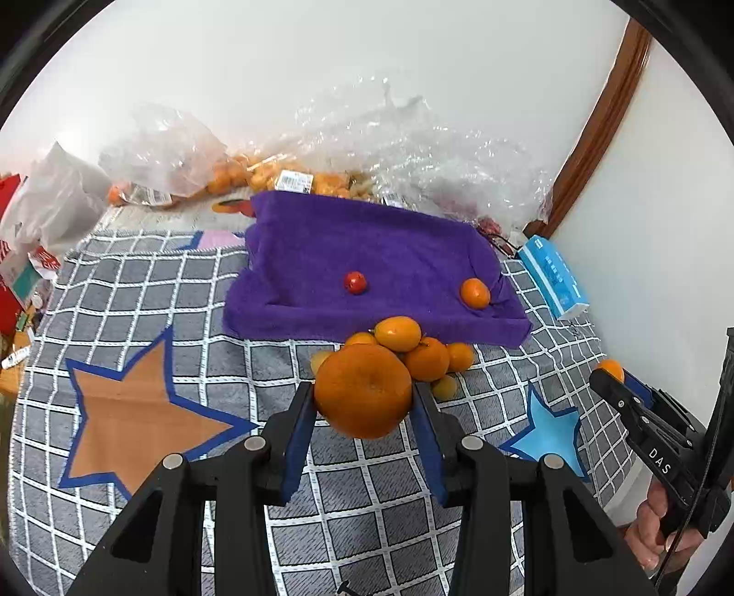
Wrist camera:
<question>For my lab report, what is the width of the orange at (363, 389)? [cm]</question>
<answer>4</answer>
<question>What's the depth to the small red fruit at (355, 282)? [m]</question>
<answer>0.30</answer>
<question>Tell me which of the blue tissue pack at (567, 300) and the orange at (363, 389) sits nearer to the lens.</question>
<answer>orange</answer>
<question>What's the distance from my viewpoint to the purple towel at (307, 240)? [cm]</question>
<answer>34</answer>
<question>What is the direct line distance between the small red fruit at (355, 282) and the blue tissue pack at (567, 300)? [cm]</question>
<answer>37</answer>
